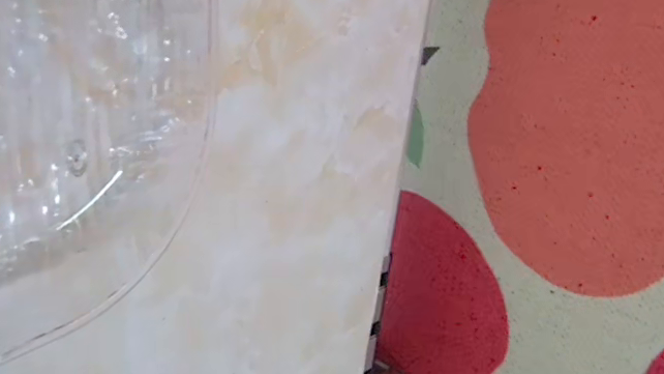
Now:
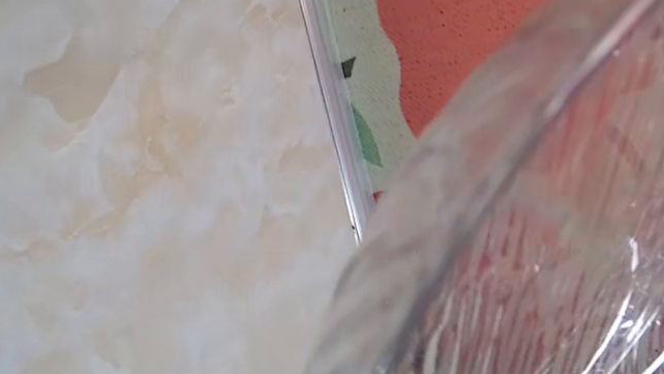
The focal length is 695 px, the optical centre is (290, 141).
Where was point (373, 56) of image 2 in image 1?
[461, 55]
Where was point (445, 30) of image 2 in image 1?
[554, 60]
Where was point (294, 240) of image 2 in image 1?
[340, 204]
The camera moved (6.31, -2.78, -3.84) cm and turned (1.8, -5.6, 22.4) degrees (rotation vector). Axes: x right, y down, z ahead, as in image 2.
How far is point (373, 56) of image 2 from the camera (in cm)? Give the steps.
In image 1: (461, 55)
Lens distortion: small
Corrected for the turn = (461, 55) rotated by (-1.8, 5.6, -22.4) degrees = (489, 1)
Disparity in x = 489 - 373 = 116 px
Pixels from centre = 489 - 290 = 199 px
Depth = (focal length * move right - pixels from centre * move ahead) / disparity = (695 * 6.31 - 199 * (-3.84)) / 116 = (4385.45 - (-764.16)) / 116 = 5149.61 / 116 = 44.4 cm
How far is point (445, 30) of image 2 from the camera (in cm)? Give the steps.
In image 1: (554, 60)
Lens distortion: small, but non-square pixels can throw off triangulation
Depth: about 39.7 cm
